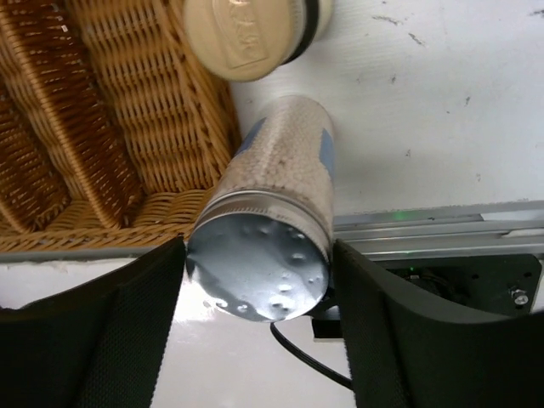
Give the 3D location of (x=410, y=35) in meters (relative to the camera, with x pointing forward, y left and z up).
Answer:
(0.203, -0.086, 0.107)

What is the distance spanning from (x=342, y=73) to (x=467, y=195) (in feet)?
0.445

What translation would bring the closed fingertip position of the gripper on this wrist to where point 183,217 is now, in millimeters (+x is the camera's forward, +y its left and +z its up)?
(102, 61, 10)

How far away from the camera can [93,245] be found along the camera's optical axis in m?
0.261

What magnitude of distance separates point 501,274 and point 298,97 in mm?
230

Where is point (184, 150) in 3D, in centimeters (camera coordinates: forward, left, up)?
(26.2, 7.0, 4.6)

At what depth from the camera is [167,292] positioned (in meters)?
0.128

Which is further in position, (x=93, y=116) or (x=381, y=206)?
(x=381, y=206)

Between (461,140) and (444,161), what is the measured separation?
1.8 cm

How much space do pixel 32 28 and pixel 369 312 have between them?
239 millimetres

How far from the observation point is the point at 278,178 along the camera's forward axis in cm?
13.6

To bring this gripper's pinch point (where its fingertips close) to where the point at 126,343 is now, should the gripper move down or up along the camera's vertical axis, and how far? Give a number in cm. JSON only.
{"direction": "down", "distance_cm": 2.1}

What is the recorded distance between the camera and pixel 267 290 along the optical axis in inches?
5.12

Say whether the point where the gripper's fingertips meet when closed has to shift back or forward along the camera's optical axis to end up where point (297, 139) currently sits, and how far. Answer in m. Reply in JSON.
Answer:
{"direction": "forward", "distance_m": 0.022}

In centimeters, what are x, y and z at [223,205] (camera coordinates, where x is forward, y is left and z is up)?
(12.2, 1.8, 0.1)

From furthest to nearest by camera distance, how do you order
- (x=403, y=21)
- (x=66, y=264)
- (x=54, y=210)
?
(x=66, y=264) > (x=54, y=210) > (x=403, y=21)

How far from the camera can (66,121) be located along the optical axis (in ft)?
0.698

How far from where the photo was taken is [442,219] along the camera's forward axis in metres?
0.274

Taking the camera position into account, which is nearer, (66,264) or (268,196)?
(268,196)

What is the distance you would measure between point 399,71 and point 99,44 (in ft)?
0.672

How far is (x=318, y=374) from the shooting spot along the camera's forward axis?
1.340ft

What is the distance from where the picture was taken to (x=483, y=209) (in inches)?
10.30

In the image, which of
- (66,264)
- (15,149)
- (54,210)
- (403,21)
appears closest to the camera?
(403,21)

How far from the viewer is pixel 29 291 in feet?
1.340

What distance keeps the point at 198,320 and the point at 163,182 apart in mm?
183

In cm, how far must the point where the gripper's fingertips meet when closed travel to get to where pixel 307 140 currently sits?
6.3

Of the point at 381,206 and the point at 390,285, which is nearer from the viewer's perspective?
the point at 390,285
